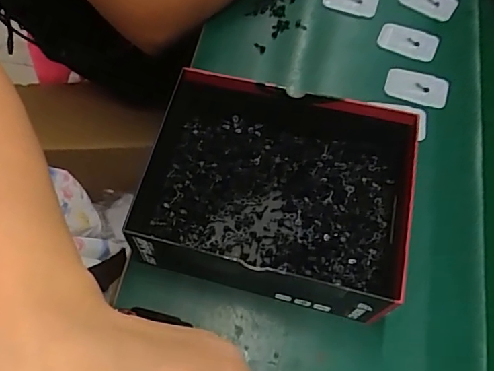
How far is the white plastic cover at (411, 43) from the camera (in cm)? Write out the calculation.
Opposite edges: (379, 32), (436, 51)
Actual size: about 7.7 cm
Size in pixels = sqrt((436 - 379)^2 + (51 - 32)^2) = 60 px
Focal length: about 470 px
Distance = focal length * actual size / size in pixels = 470 * 7.7 / 60 = 60.3 cm
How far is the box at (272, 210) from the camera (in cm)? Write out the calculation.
Opposite edges: (149, 158), (411, 224)
Actual size: about 27.0 cm
Size in pixels = sqrt((411 - 149)^2 + (224 - 158)^2) = 270 px
Distance = focal length * actual size / size in pixels = 470 * 27.0 / 270 = 47.0 cm
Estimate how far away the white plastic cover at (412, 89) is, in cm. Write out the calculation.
Opposite edges: (385, 81), (447, 95)
Actual size: about 7.7 cm
Size in pixels = sqrt((447 - 385)^2 + (95 - 81)^2) = 64 px
Distance = focal length * actual size / size in pixels = 470 * 7.7 / 64 = 56.5 cm
